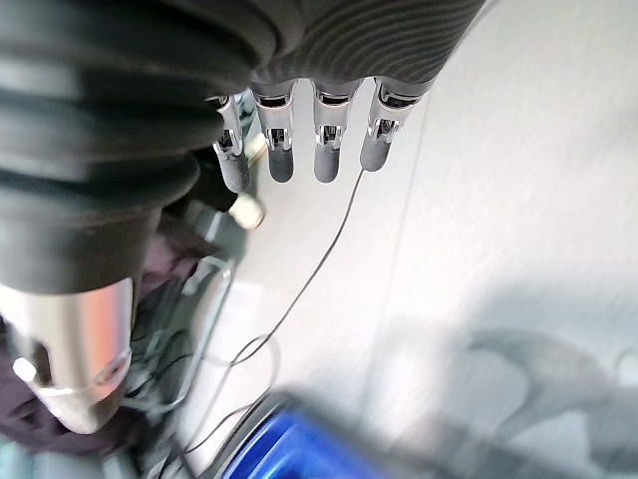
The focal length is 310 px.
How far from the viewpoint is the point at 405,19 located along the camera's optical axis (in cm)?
6.4

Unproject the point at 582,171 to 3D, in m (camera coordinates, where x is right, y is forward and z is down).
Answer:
(0.171, 0.194, -0.051)

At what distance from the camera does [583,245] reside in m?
0.182

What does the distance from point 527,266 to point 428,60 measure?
0.169 m

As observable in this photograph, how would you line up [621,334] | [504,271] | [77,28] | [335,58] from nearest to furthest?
[77,28] → [335,58] → [621,334] → [504,271]

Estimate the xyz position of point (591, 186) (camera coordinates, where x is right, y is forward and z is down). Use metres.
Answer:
(0.172, 0.188, -0.040)

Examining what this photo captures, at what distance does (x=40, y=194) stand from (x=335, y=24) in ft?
0.195

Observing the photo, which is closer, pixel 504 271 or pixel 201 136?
pixel 201 136

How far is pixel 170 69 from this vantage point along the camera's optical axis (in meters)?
0.042

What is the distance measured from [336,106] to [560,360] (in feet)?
0.587

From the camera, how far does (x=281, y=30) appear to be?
0.179ft

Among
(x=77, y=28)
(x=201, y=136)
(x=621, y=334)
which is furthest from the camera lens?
(x=621, y=334)

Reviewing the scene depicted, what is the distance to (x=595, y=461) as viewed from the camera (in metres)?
0.149

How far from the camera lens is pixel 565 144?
8.10 inches

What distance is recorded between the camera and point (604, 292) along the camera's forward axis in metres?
0.169

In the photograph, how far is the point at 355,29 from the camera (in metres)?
0.066

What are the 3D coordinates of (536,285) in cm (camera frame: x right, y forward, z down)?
(14.1, 19.2, 2.0)

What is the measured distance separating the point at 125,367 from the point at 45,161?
0.051 m

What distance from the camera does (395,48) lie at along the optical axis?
7.4cm

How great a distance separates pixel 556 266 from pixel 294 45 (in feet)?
0.663

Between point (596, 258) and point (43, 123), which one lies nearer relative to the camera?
point (43, 123)

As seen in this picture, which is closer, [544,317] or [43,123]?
[43,123]
